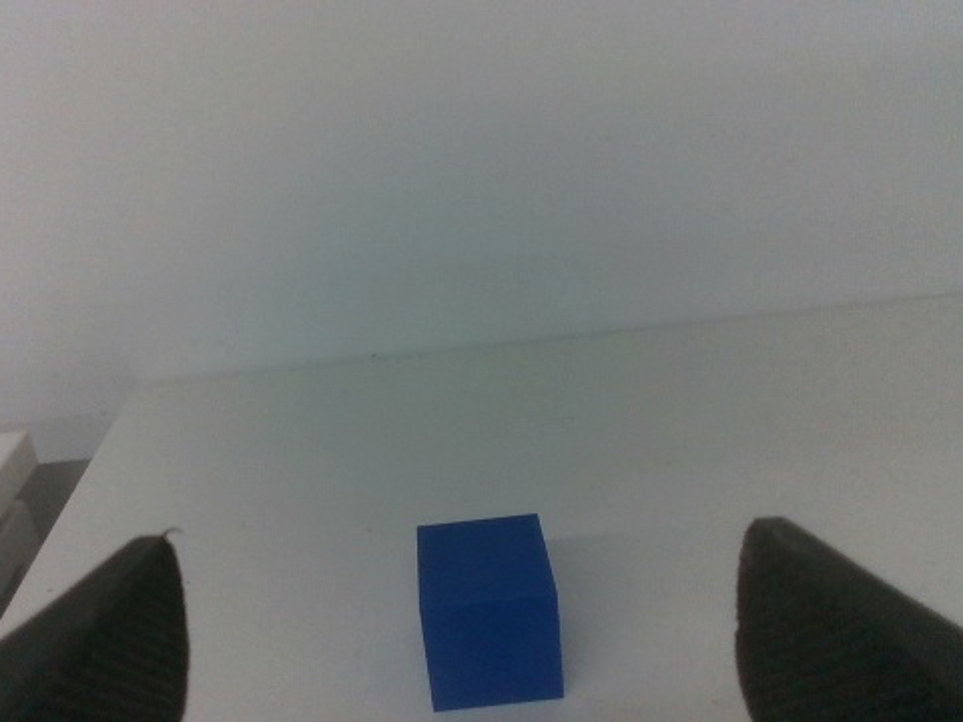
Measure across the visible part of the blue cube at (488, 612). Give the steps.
Actual size ≈ 4.7 cm
Edge pixels: (423, 619), (556, 605)
Size in pixels = √((556 − 423)² + (619 − 605)²) = 134 px
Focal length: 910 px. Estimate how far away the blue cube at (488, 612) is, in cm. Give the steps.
Depth = focal length × actual size / size in pixels = 910 × 4.7 / 134 = 31.9 cm
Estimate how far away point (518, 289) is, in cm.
63.5
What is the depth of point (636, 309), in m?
0.64
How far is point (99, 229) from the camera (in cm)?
60.8
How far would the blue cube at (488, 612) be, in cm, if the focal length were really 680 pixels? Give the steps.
Depth = focal length × actual size / size in pixels = 680 × 4.7 / 134 = 23.9 cm
